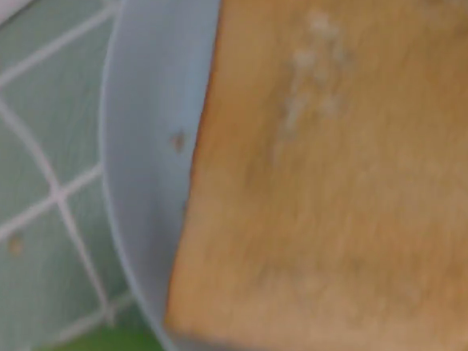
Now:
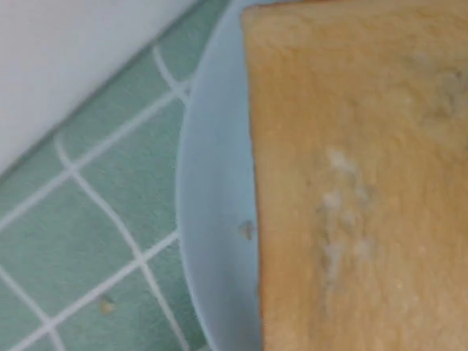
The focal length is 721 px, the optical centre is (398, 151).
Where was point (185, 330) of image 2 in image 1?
[102, 277]
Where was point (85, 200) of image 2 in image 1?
[0, 126]
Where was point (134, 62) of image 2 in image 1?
out of view
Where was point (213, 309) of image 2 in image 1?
[137, 250]
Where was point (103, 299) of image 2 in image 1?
[13, 237]
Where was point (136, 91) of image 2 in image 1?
[67, 8]
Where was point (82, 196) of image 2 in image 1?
out of view
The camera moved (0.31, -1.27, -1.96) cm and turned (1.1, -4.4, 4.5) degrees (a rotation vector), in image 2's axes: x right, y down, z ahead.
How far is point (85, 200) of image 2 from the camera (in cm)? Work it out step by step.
In image 1: (0, 126)
Lens distortion: small
Without the rotation = (0, 126) rotated by (-1.1, 4.4, -4.5) degrees = (69, 169)
Shift in y = 169 - 200 = -31 px
Pixels from centre = 169 - 151 = 18 px
Depth = (focal length * move down - pixels from centre * move ahead) / shift = (721 * (-1.27) - 18 * (-1.96)) / (-31) = (-915.67 - (-35.28)) / (-31) = -880.39 / (-31) = 28.4 cm
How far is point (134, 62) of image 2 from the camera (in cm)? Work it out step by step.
In image 1: out of view, so can't triangulate
Estimated depth ≈ 27.4 cm
